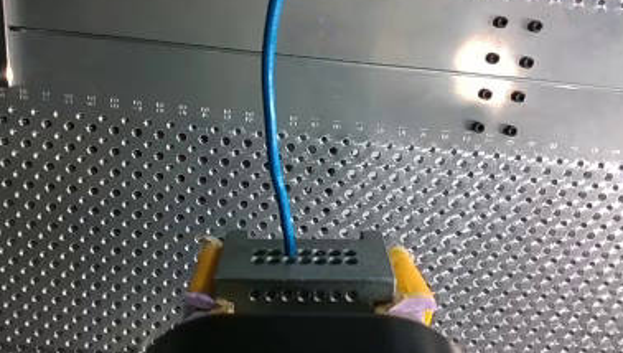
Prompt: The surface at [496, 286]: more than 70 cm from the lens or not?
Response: no

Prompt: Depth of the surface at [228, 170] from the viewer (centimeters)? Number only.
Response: 46.0

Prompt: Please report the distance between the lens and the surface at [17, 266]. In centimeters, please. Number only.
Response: 48.1

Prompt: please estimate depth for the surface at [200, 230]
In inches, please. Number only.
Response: 18.8

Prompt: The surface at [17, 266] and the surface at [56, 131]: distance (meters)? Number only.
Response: 0.147

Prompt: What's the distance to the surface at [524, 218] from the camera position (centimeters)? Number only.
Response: 48.5

